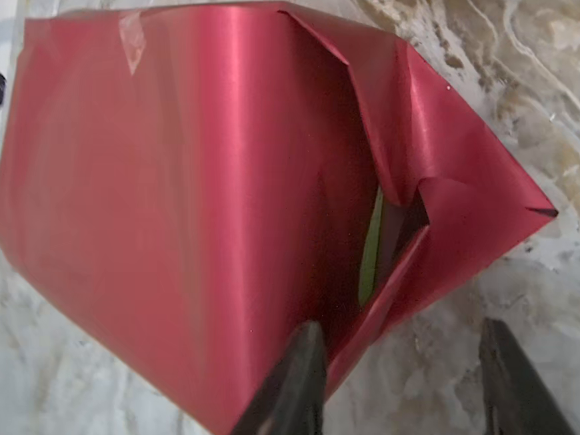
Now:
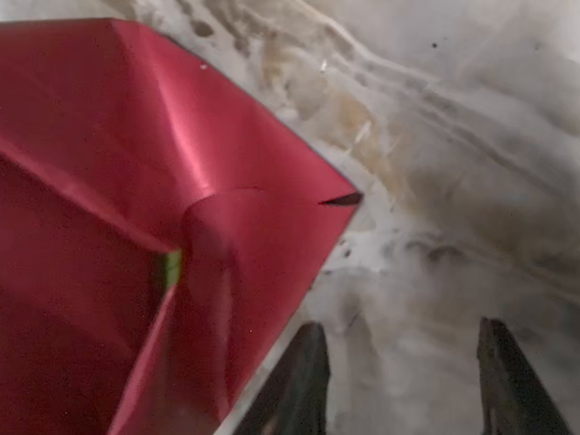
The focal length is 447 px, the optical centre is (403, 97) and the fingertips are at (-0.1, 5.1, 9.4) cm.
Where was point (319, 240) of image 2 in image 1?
[508, 233]
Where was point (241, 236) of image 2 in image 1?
[441, 211]
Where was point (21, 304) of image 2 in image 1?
[331, 205]
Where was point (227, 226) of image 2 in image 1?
[435, 201]
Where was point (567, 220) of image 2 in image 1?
out of view
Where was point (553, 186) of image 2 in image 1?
out of view
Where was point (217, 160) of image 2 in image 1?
[443, 154]
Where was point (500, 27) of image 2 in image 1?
out of view
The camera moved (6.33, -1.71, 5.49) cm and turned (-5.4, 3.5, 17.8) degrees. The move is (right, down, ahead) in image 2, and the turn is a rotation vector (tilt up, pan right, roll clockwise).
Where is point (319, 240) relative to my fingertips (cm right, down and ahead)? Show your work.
Same point in image 1: (508, 233)
Lens distortion: small
Without the rotation = (508, 233) rotated by (5.4, -3.5, -17.8) degrees = (507, 154)
Disparity in x = 507 - 319 = 188 px
Pixels from centre = 507 - 403 = 104 px
Depth = (focal length * move right - pixels from centre * move ahead) / disparity = (447 * 6.33 - 104 * 5.49) / 188 = (2829.51 - 570.96) / 188 = 2258.55 / 188 = 12.0 cm
Right of the camera: about -2.3 cm
Down from the camera: about 3.6 cm
Offset = (right, down, depth) - fingertips = (-2.3, 3.6, 12.0) - (-0.1, 5.1, 9.4) = (-2.2, -1.5, 2.6) cm
Between the fingers? no
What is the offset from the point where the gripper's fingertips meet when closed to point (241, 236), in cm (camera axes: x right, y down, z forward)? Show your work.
Same point in image 1: (441, 211)
Lens distortion: small
Without the rotation = (441, 211) rotated by (5.4, -3.5, -17.8) degrees = (439, 155)
Disparity in x = 439 - 241 = 198 px
Pixels from centre = 439 - 403 = 36 px
Depth = (focal length * move right - pixels from centre * move ahead) / disparity = (447 * 6.33 - 36 * 5.49) / 198 = (2829.51 - 197.64) / 198 = 2631.87 / 198 = 13.3 cm
Right of the camera: about -4.8 cm
Down from the camera: about 3.8 cm
Offset = (right, down, depth) - fingertips = (-4.8, 3.8, 13.3) - (-0.1, 5.1, 9.4) = (-4.7, -1.3, 3.9) cm
Between the fingers? no
